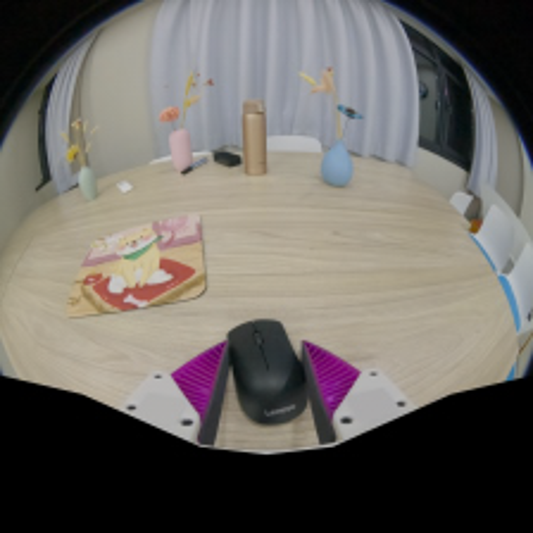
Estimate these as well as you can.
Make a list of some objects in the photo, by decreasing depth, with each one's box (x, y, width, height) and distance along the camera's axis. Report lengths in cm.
- white chair: [266, 136, 55, 16]; 104.0 cm
- small white object: [117, 181, 16, 12]; 53.4 cm
- pink vase: [169, 128, 24, 43]; 52.3 cm
- blue vase: [321, 140, 31, 48]; 44.6 cm
- orange flower: [159, 107, 22, 14]; 43.7 cm
- gold bottle: [243, 100, 23, 76]; 41.0 cm
- cartoon dog mouse pad: [67, 214, 138, 102]; 28.6 cm
- small white object: [333, 369, 83, 74]; 7.1 cm
- small white object: [121, 371, 79, 74]; 7.1 cm

